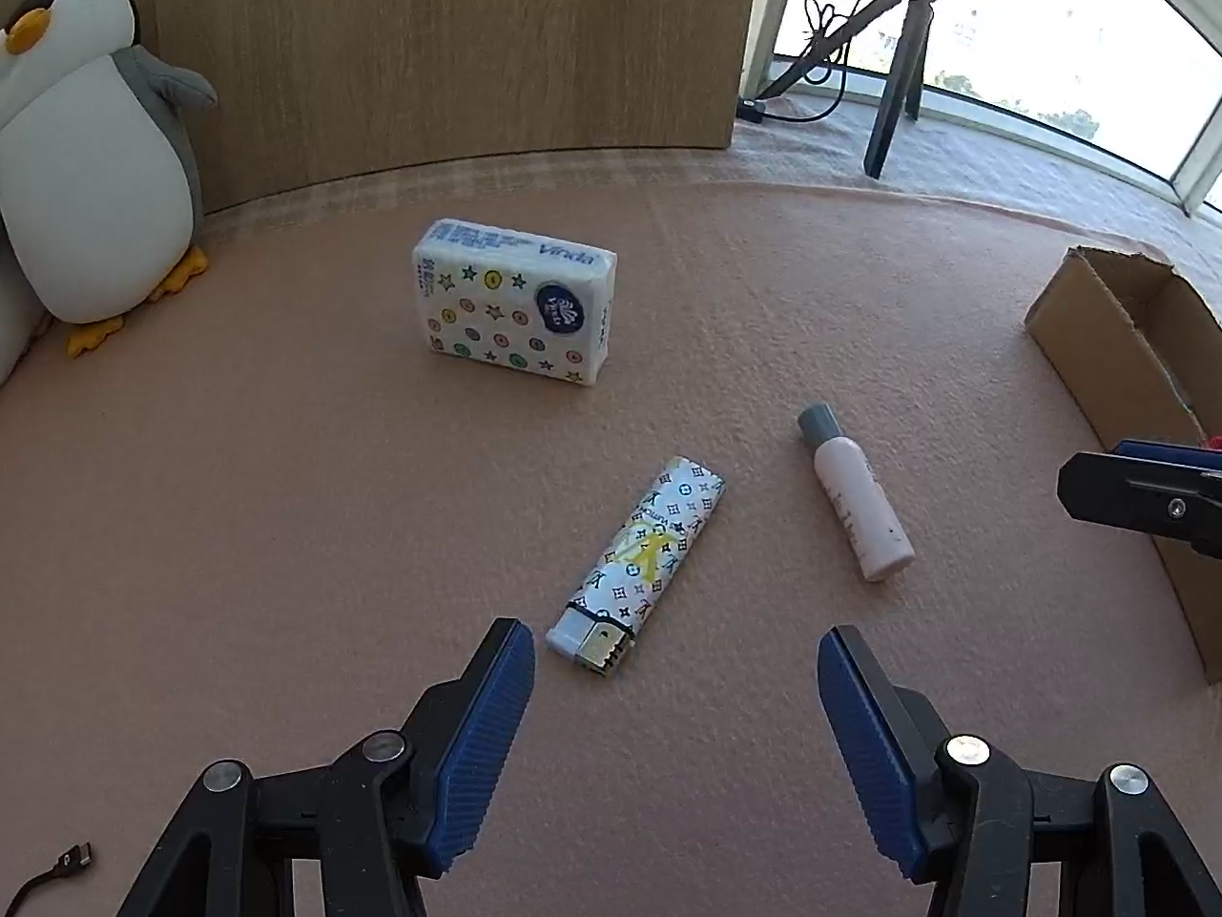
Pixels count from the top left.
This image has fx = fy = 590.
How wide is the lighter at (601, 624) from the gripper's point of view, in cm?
Approx. 2.2 centimetres.
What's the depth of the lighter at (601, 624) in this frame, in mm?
Approx. 174 millimetres.
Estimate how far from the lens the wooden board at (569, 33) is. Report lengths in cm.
Approx. 27.4 centimetres.
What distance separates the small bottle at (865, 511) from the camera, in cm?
Approx. 20.1 centimetres.
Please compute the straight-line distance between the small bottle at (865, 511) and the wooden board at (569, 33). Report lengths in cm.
Approx. 31.5 centimetres.
